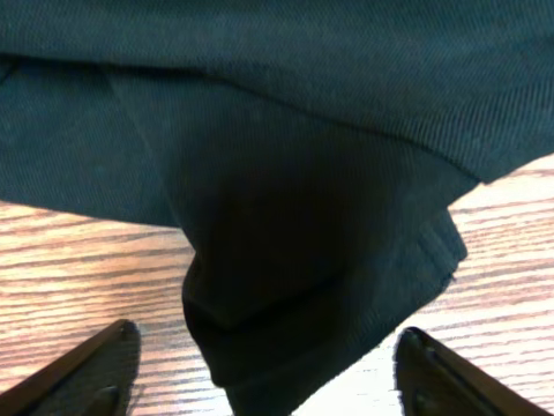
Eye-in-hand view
How far does the camera sit from point (x=76, y=303)? A rough figure will do. The distance from the camera to point (x=76, y=303) is 12 cm.
What is the direct line distance between point (x=521, y=358) and point (x=44, y=316)? A rough figure will do. Taking depth into account, point (x=521, y=358) and point (x=44, y=316) are 16 cm apart.
How far into the scene is point (x=553, y=387), counting from the camera? A rough figure will do. Along the camera's viewing axis, point (x=553, y=387) is 13 cm out.
Distance, point (x=553, y=387) to point (x=76, y=303)? A rough figure will do. Measured point to point, point (x=553, y=387) and point (x=76, y=303) are 16 cm apart.
Point (x=521, y=358) is how far from the camera? A rough figure will do. The range from the camera to point (x=521, y=358) is 13 cm.
what is distance of point (x=44, y=316) to the camera
A rough figure will do. The z-distance from the camera to point (x=44, y=316) is 12 cm.
Between point (x=487, y=101) and point (x=334, y=155), what's the distance? A rough figure will do. Measured in 3D, the distance from point (x=487, y=101) to point (x=334, y=155) is 5 cm.
What's the distance to point (x=259, y=163) from the camera position? A rough figure will do. Point (x=259, y=163) sits 11 cm from the camera.
